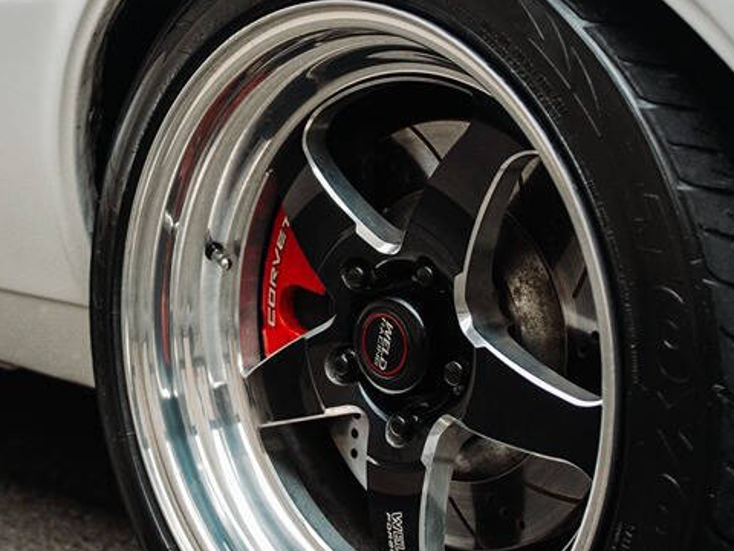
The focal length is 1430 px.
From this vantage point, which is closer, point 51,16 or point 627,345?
point 627,345

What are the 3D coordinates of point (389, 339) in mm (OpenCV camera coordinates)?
(21, 63, 1467)

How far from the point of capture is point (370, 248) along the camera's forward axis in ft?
4.93

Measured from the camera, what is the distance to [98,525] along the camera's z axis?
2.17 m

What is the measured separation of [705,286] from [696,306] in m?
0.02

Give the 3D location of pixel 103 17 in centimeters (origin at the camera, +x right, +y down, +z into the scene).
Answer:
(-29, -29, 156)

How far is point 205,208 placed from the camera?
1.60 metres

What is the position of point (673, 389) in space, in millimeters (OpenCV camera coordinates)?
(233, 86, 1154)

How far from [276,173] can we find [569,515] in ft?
1.57

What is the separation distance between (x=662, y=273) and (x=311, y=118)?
1.73 feet

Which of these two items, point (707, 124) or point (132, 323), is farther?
point (132, 323)

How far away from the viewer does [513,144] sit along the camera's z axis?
141 cm

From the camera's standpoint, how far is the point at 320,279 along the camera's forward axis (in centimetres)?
156

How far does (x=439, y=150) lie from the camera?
5.14 feet

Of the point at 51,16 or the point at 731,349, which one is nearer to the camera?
the point at 731,349

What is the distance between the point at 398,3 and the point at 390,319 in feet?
1.10

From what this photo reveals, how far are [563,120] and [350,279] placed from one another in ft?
1.30

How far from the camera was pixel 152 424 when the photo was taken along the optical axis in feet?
5.27

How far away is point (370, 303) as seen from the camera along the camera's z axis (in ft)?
4.90

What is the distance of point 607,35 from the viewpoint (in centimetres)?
118

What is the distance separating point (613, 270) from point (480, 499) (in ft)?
1.44
